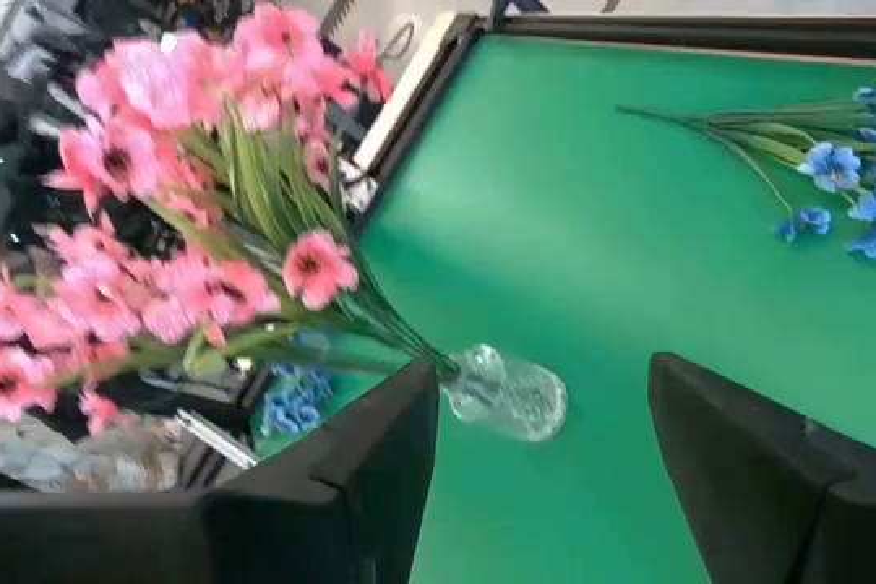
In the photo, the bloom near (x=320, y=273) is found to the left of the gripper.
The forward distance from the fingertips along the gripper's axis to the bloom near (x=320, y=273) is 4 inches.
